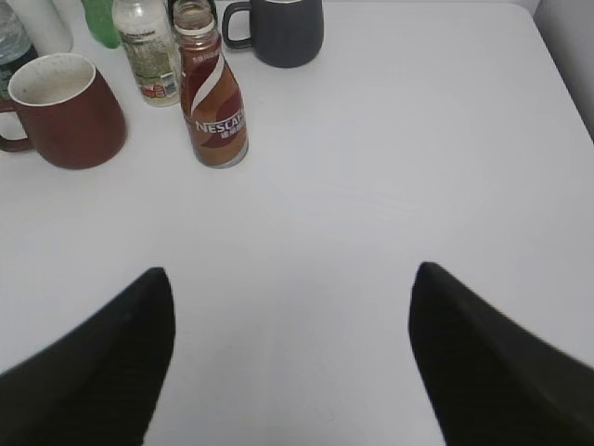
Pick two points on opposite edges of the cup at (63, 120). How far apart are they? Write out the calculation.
Physical span ≈ 10.7 cm
Endpoints: (63, 53), (63, 166)
Apparent span = 166 - 53 = 113 px
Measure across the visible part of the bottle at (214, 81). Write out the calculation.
Physical span ≈ 4.5 cm
Endpoints: (181, 88), (234, 77)
Apparent span = √((234 - 181)² + (88 - 77)²) = 54 px
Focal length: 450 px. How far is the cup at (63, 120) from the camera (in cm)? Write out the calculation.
Depth = focal length × physical span / apparent span = 450 × 10.7 / 113 = 42.6 cm
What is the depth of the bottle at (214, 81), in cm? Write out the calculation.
Depth = focal length × physical span / apparent span = 450 × 4.5 / 54 = 37.5 cm
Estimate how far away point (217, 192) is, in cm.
43.5
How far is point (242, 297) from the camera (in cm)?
37.0
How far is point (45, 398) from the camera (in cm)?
6.7
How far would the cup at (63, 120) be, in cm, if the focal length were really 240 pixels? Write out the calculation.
Depth = focal length × physical span / apparent span = 240 × 10.7 / 113 = 22.7 cm
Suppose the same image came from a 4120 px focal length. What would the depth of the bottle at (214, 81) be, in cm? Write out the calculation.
Depth = focal length × physical span / apparent span = 4120 × 4.5 / 54 = 343.3 cm
